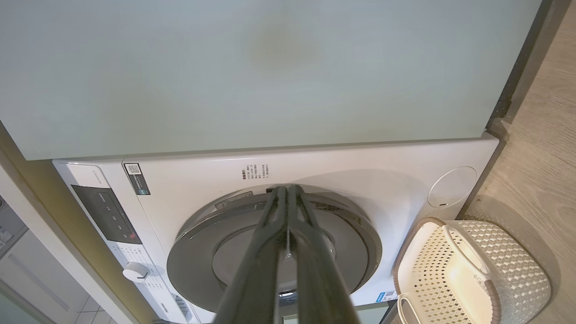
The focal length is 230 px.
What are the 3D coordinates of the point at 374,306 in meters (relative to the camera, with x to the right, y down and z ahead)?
(0.292, 0.488, 0.755)

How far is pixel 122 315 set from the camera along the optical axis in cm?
56.1

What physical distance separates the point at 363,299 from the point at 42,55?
898 millimetres

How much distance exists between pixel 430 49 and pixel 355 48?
112mm

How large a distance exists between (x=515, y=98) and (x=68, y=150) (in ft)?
2.531

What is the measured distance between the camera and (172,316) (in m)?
0.663

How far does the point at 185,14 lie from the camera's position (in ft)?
0.855

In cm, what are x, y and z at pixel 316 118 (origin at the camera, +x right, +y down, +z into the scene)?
(4.2, -6.6, 34.9)

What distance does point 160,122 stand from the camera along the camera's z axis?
325 mm

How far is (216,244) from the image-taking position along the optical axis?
0.465 meters

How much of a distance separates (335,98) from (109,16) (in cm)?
29.7

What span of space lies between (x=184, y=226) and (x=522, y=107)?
67.9 cm

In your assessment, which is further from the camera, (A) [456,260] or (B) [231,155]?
(A) [456,260]

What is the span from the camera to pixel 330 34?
0.290 metres

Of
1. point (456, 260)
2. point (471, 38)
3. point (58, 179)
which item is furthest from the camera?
point (456, 260)

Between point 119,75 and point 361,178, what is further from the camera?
point 361,178

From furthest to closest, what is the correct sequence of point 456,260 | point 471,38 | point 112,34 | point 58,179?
point 456,260
point 58,179
point 471,38
point 112,34

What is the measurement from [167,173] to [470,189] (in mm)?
607

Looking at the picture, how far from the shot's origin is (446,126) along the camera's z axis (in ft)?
1.267

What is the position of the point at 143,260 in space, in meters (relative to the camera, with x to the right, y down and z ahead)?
(-0.321, 0.218, 0.498)

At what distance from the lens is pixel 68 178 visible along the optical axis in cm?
37.5

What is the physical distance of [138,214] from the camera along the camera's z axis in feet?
1.373

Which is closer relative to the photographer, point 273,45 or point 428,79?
point 273,45
